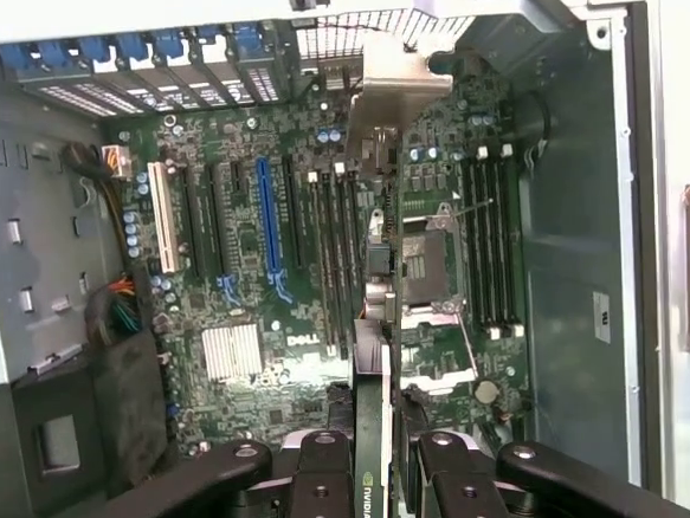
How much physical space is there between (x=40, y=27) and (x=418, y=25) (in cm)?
19.1

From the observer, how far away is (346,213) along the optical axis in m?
0.38

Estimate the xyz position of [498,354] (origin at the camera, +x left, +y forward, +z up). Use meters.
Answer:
(-0.132, 0.398, -0.082)

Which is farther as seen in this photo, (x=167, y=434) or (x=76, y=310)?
(x=167, y=434)

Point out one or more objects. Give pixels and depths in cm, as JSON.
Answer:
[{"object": "gpu", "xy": [372, 413], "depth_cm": 13.4}]

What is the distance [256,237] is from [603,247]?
249mm

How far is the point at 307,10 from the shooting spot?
8.76 inches

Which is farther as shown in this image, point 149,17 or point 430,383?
point 430,383

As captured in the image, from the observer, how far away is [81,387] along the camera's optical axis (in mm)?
266

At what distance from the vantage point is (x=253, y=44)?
254 millimetres

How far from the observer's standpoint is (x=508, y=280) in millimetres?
388

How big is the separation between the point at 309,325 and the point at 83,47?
246 mm

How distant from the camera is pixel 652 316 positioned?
244 mm

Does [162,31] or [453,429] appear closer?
[162,31]

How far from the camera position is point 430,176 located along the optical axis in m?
0.38

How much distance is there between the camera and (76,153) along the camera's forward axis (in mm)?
309

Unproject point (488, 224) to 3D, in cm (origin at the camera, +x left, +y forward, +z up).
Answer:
(-11.9, 38.5, 2.9)

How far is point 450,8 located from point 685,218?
1.068 feet
